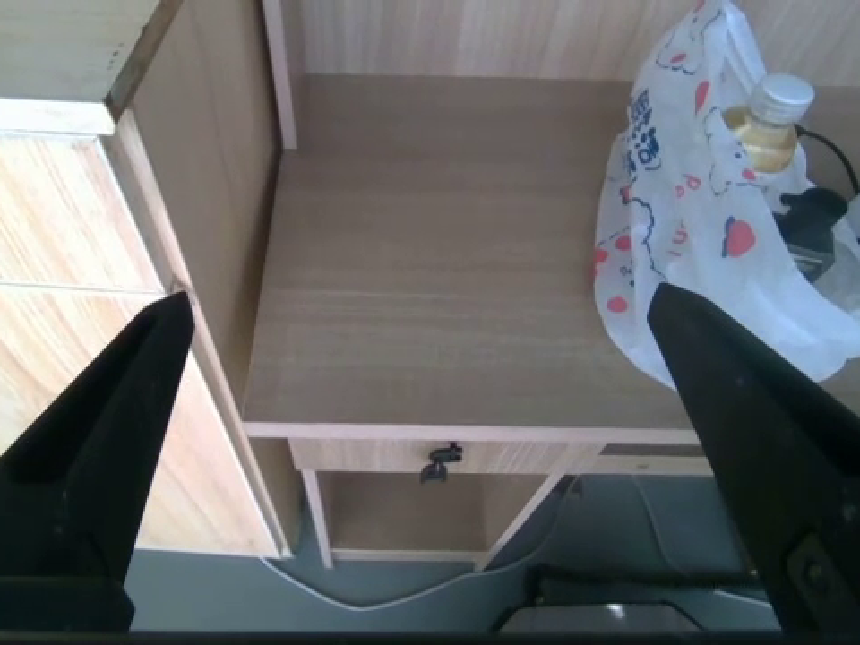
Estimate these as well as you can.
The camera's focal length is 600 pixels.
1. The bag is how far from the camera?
46.5 cm
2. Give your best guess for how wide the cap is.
3.9 cm
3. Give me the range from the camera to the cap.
43.6 cm
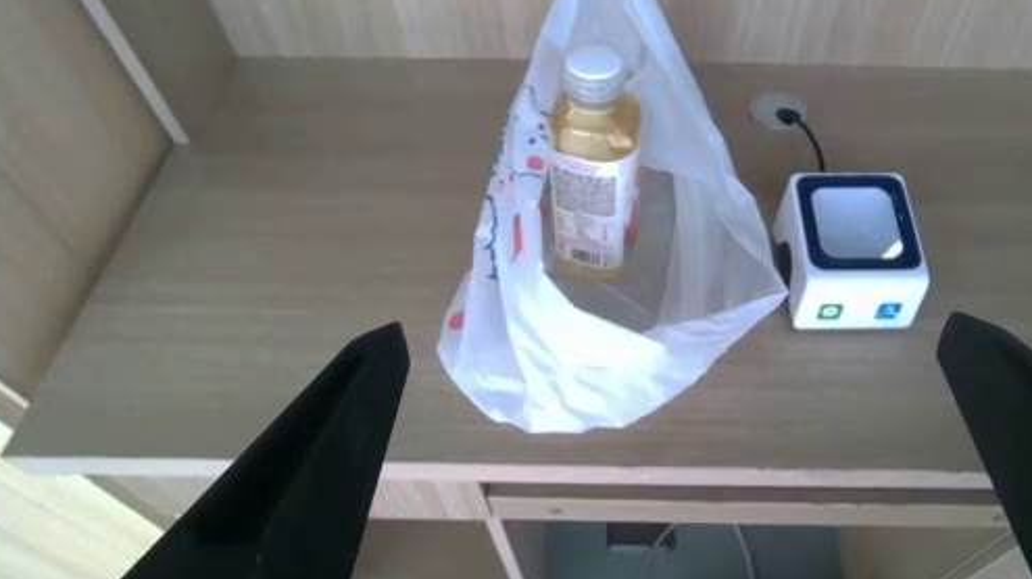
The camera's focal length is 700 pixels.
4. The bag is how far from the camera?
42.5 cm
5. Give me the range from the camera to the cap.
43.6 cm
